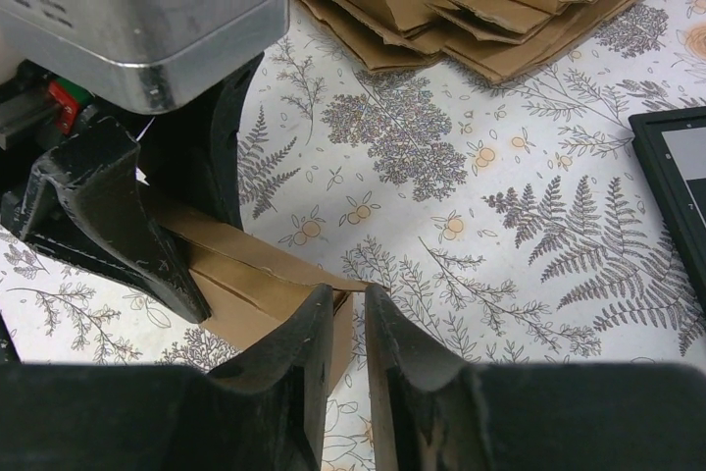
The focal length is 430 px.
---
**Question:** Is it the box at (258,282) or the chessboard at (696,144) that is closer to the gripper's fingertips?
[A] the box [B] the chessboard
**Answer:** [A] the box

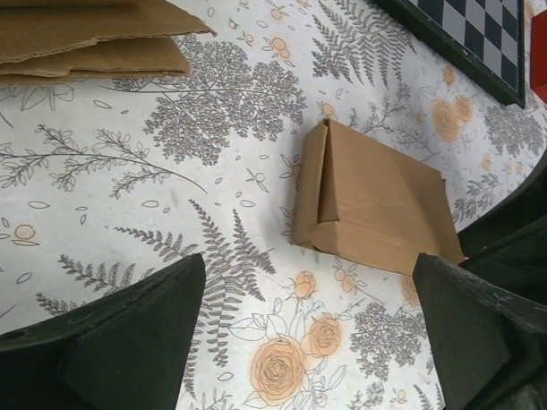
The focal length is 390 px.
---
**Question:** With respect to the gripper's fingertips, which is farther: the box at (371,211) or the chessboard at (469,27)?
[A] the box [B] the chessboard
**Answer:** [B] the chessboard

